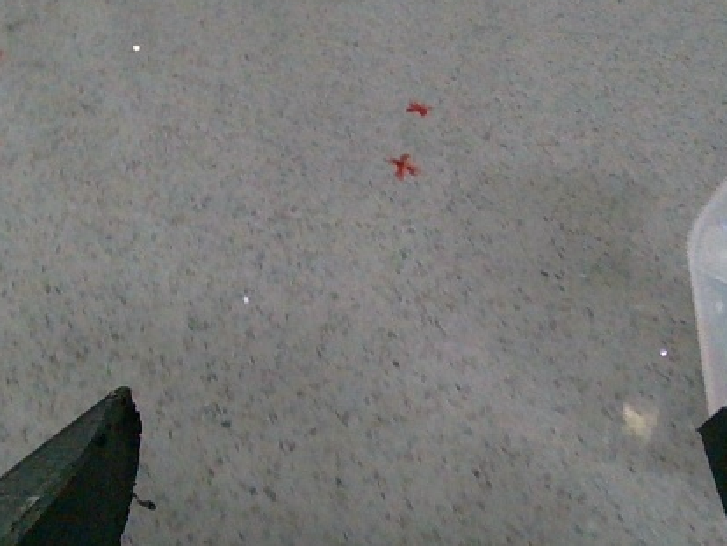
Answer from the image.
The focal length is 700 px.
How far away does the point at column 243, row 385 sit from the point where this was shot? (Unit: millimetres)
252
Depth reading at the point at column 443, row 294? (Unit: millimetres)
281
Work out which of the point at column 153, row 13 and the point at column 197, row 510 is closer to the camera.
point at column 197, row 510
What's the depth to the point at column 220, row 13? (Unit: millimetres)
435
